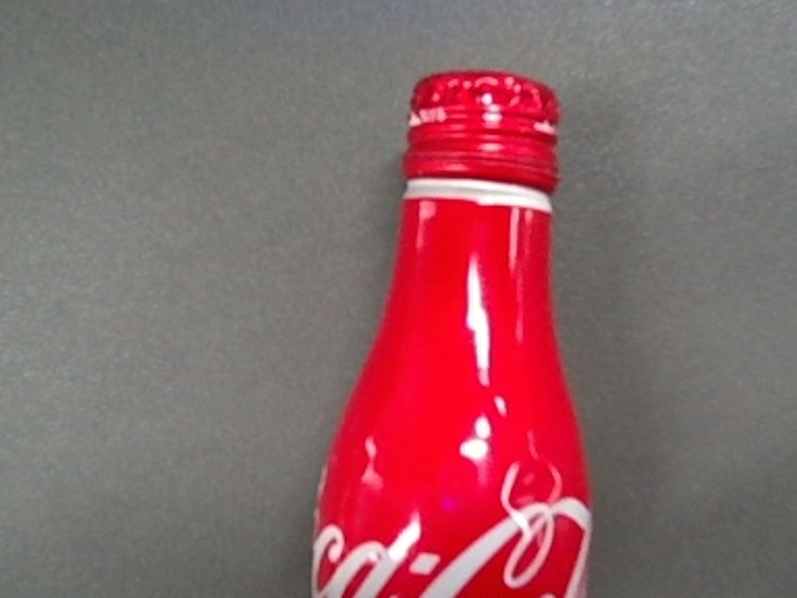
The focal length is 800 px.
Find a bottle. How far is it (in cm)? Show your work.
Location: (455, 503)
Endpoints: (325, 469), (586, 479)
Size in pixels = √((586 − 325)² + (479 − 469)²) = 261 px
Physical size ≈ 4.6 cm
Distance from the camera = focal length × physical size / size in pixels = 800 × 4.6 / 261 = 14.1 cm
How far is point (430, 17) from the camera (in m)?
0.169
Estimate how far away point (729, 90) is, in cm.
16.9
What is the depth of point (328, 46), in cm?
16.9
